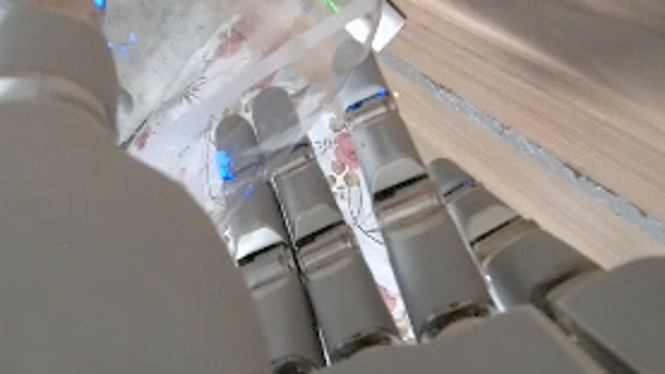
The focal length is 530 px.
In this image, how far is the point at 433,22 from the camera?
24.3cm

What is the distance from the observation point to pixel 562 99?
209 millimetres

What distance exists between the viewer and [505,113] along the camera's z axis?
26.1 centimetres

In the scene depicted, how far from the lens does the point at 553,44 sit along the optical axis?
0.186m

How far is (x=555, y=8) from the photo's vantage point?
0.171m

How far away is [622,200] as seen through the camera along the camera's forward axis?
236mm

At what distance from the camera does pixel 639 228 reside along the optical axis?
245 millimetres
